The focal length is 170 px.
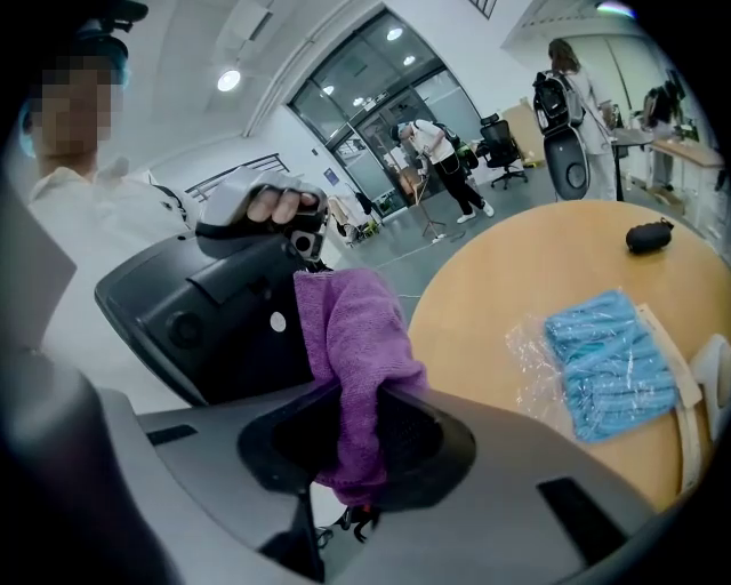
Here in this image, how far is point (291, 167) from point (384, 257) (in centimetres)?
392.1

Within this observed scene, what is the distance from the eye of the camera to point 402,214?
4.126m

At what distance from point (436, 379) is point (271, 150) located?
600.8cm

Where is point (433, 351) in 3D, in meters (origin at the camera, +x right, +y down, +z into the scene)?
(0.181, 0.140, 0.400)

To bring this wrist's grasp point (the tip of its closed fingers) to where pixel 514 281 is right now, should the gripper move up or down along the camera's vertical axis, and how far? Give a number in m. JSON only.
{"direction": "up", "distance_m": 0.088}

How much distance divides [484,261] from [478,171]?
3.557m

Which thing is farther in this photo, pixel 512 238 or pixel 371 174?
pixel 371 174

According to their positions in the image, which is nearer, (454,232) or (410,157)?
(454,232)

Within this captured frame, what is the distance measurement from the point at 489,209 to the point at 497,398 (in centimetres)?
252.1

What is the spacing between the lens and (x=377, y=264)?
2.901 metres

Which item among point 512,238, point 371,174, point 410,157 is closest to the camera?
point 512,238

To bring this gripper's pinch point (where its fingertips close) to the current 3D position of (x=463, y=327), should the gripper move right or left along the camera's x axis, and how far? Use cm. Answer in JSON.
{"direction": "right", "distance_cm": 26.2}

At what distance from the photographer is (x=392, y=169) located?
145.35 inches

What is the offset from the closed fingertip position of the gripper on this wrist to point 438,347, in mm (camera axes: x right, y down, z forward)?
(199, 79, 292)

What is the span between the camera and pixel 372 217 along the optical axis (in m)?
4.275

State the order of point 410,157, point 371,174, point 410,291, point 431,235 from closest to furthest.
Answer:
point 410,291 < point 431,235 < point 410,157 < point 371,174

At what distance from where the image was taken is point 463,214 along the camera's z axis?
7.551ft

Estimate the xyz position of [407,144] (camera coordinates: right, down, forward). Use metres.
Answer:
(1.061, -3.452, 3.141)

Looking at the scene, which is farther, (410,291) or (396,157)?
(396,157)

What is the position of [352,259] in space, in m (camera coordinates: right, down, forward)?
(-0.195, -0.800, 3.873)

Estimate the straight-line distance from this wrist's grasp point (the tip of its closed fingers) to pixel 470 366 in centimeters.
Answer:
33.2

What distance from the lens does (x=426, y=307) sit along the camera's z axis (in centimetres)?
51.5

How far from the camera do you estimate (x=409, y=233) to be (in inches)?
118.25

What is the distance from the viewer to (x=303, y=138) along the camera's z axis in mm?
3393

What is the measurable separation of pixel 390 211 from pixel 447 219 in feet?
7.735

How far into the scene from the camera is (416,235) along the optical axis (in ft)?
9.082

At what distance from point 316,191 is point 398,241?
311.9 cm
